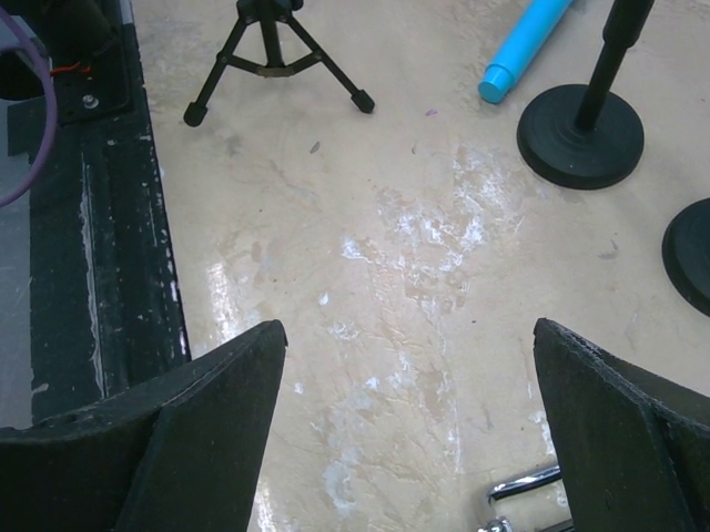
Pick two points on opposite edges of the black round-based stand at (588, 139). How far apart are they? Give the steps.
True span ≈ 10.6 cm
Edges: (521, 120), (640, 155)
Apparent span = √((640 - 521)² + (155 - 120)²) = 124 px
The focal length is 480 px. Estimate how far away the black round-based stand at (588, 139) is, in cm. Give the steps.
Depth = focal length · true span / apparent span = 480 · 10.6 / 124 = 41.0 cm
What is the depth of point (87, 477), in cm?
6.3
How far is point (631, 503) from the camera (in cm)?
8.4
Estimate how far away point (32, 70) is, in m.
0.489
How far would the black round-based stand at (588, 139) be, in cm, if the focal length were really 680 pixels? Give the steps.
Depth = focal length · true span / apparent span = 680 · 10.6 / 124 = 58.1 cm
